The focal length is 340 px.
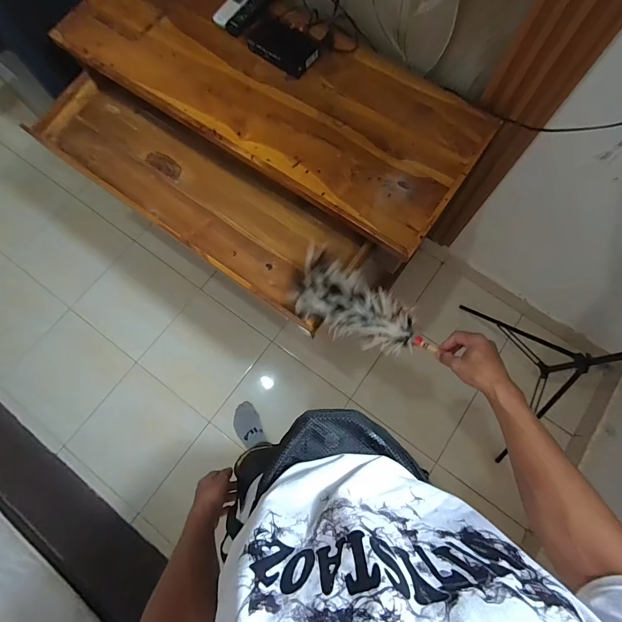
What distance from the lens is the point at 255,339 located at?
1615 mm

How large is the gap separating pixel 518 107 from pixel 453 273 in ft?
2.570

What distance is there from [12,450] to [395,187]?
5.482 feet

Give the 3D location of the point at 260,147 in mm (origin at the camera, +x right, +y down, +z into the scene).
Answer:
(-125, -410, 859)

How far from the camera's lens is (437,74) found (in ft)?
2.986

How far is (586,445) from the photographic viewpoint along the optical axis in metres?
1.320

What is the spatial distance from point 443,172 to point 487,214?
56.0cm

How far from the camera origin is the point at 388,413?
154.6 centimetres

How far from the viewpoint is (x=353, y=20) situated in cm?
92.9

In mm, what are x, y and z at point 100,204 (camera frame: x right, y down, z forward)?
(-1014, -514, 1663)

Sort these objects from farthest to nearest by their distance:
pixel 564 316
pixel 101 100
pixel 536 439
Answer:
pixel 564 316
pixel 101 100
pixel 536 439

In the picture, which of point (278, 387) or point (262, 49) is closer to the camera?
point (262, 49)

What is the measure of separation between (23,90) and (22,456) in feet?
5.223

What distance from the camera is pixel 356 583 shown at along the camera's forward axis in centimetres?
23.3

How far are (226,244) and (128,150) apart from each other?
431 millimetres

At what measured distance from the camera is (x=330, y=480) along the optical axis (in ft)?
1.280

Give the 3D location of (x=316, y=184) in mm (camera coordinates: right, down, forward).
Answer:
(13, -307, 829)

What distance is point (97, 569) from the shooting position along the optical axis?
1.016 metres

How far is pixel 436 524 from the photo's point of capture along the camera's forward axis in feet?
1.118

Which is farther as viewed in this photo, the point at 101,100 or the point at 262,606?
the point at 101,100

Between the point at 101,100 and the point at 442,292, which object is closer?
the point at 101,100

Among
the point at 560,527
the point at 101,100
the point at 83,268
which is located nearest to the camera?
the point at 560,527

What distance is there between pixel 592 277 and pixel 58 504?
79.61 inches
